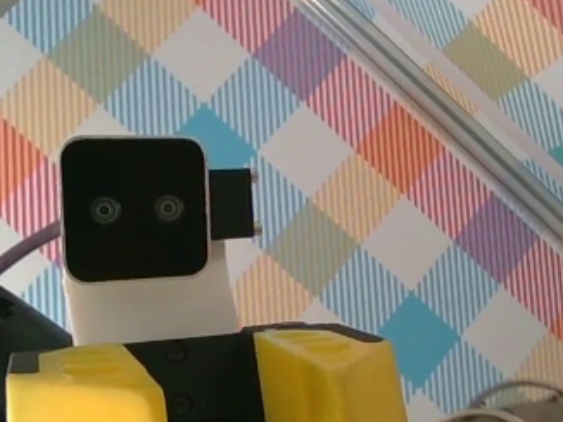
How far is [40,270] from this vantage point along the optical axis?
2.601 ft

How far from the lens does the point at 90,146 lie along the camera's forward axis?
195 mm

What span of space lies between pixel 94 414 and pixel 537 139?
767 millimetres

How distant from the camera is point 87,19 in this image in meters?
0.839

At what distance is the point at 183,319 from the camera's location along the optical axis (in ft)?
0.668

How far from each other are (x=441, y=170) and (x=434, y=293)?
15.9 centimetres

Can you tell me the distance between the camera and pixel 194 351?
0.627 ft

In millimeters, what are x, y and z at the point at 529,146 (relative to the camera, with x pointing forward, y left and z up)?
(819, -304, 79)

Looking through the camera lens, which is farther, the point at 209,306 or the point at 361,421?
the point at 209,306

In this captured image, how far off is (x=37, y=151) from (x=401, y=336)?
1.610 ft

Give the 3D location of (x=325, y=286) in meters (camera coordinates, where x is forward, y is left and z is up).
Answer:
(0.833, -0.055, -0.093)

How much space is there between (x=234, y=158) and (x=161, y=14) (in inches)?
7.77

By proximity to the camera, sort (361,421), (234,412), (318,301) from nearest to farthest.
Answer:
(361,421) → (234,412) → (318,301)

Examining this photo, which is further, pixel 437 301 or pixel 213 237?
pixel 437 301

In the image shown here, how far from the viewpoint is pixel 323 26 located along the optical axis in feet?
2.884

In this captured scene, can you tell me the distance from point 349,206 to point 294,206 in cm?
7.0

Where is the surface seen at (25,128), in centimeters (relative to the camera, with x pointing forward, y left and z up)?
(81.2, 29.8, 9.5)

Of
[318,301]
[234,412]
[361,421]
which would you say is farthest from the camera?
[318,301]

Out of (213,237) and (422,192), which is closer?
(213,237)

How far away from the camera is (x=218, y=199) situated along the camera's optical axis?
208 millimetres

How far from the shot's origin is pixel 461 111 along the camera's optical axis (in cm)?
86.2

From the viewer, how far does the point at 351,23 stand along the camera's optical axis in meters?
0.866
